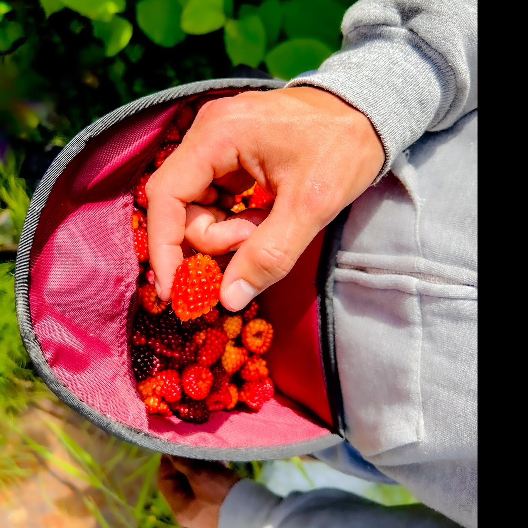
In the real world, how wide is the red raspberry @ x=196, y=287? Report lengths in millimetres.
19 mm.
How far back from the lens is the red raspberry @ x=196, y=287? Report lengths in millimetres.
239 mm.
